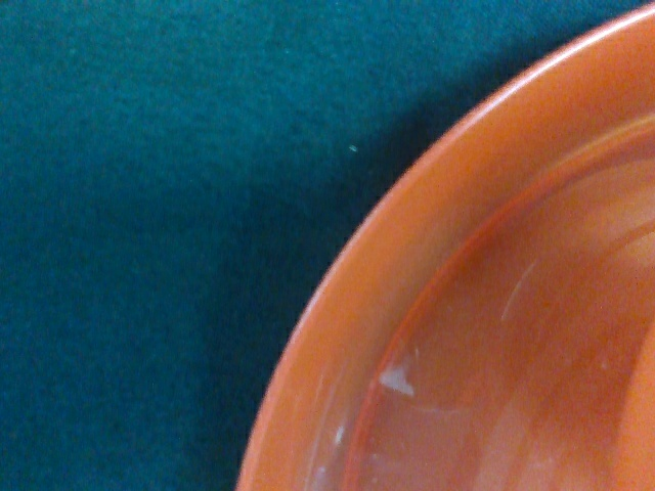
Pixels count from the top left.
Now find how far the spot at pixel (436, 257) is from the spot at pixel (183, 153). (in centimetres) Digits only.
4.6
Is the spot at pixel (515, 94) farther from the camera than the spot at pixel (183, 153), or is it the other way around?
spot at pixel (183, 153)
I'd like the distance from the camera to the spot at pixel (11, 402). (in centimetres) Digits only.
10.7
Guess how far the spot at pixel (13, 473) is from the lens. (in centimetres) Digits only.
10.7
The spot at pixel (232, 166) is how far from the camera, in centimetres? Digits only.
10.6
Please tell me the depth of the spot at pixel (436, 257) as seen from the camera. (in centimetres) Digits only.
9.8
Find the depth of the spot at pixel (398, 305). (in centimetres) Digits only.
9.8
